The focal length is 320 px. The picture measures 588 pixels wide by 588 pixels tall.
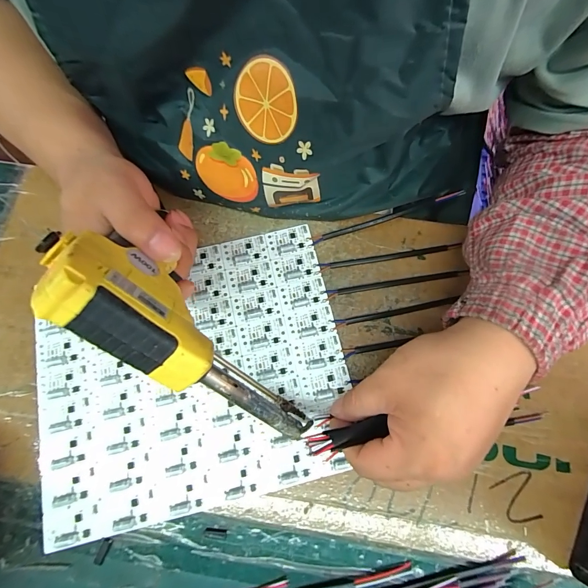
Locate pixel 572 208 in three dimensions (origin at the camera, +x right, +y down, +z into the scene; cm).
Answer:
(16.8, -5.1, 19.0)

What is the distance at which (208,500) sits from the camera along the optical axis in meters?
0.23

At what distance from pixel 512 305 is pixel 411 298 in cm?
9.8

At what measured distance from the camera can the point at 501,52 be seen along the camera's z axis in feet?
0.55

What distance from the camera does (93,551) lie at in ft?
0.74

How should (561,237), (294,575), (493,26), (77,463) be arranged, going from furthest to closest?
(77,463) > (294,575) > (561,237) > (493,26)

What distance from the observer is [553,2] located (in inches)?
6.64

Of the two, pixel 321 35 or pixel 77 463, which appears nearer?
pixel 321 35

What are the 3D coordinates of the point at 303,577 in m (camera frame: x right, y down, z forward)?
(0.007, 0.201, 0.215)

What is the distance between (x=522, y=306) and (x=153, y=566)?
0.979 ft

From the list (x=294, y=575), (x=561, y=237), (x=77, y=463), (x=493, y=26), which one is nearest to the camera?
(x=493, y=26)

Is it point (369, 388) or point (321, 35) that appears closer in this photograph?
point (321, 35)

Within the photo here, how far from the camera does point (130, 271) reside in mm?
173

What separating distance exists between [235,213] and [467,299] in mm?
206

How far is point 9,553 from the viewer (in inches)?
8.89

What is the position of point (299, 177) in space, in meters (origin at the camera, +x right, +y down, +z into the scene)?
(0.004, -0.081, 0.231)

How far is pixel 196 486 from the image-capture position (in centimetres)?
23.1

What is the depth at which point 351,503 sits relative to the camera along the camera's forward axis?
22.6cm

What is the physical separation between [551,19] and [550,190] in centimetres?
9.2

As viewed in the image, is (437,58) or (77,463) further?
(77,463)

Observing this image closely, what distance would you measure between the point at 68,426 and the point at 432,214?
373mm

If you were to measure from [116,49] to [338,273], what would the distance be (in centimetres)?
20.8

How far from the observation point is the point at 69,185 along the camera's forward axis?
20.9 centimetres
